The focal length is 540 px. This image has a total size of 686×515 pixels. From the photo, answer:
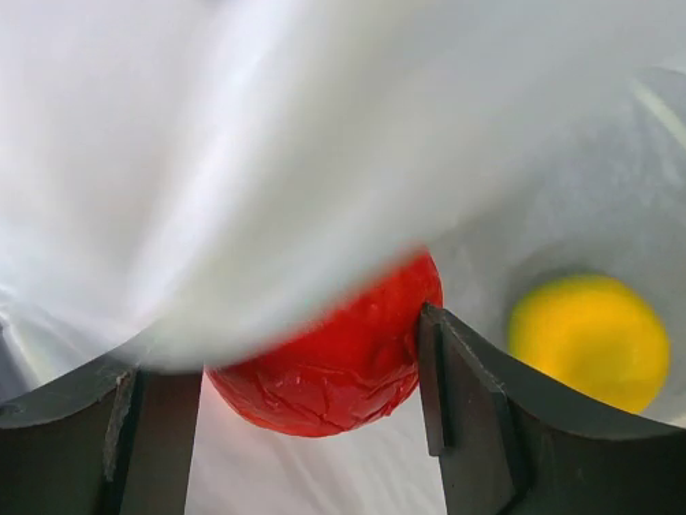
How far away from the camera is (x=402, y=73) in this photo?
24.7 centimetres

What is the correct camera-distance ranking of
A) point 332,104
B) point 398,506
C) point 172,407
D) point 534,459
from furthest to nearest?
1. point 398,506
2. point 332,104
3. point 172,407
4. point 534,459

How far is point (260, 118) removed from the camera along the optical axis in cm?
23.9

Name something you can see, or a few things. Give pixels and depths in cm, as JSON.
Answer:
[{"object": "smooth round yellow fruit", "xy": [592, 336], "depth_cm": 26.1}, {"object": "round red fruit", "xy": [327, 362], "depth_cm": 13.6}]

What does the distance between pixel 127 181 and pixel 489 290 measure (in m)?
0.201

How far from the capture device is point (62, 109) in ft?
0.894

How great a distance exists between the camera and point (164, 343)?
110mm

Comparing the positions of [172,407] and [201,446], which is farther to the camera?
[201,446]

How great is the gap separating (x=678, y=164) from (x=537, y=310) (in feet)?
0.346

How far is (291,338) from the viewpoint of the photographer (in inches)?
5.35

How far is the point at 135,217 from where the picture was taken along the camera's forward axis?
0.904 ft

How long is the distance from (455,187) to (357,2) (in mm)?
105

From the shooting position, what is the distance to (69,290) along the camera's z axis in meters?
0.285

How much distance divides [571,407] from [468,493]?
0.133 ft

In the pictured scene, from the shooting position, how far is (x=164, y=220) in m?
0.268

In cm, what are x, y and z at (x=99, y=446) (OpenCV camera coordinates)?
(-3.5, 2.7, 7.5)

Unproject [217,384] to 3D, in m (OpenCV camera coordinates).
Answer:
(-0.034, 0.035, 0.145)

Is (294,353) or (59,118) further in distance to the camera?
(59,118)
